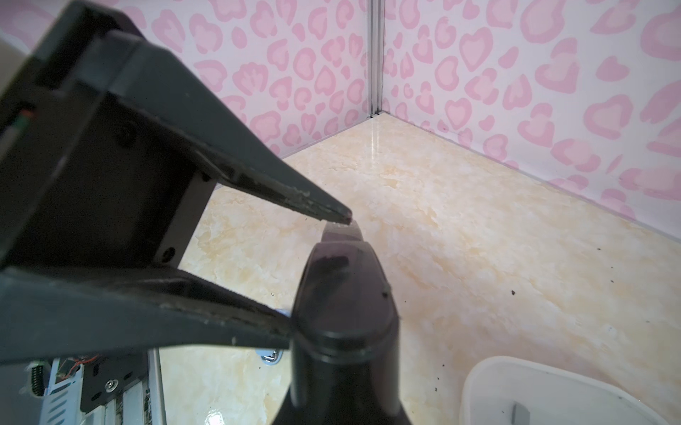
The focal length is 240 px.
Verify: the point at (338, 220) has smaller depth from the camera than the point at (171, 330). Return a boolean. false
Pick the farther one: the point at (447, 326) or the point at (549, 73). The point at (549, 73) sits farther back.
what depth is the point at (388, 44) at The point at (388, 44) sits about 691 mm away.
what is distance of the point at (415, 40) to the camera Roughly 618 mm from the viewpoint.
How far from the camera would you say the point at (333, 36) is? Roughly 645 mm.
